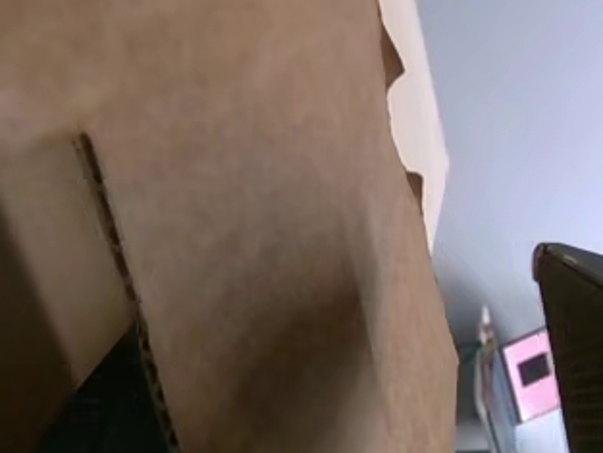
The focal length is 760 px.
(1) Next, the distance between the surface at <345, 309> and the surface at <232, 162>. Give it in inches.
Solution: 1.2
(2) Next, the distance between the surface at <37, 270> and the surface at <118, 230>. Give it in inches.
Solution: 1.8
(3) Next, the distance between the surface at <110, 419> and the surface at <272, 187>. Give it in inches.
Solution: 1.0
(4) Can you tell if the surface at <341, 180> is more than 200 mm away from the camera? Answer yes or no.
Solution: No.
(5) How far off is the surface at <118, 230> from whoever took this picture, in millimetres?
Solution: 53
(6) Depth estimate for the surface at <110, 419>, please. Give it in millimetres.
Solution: 66
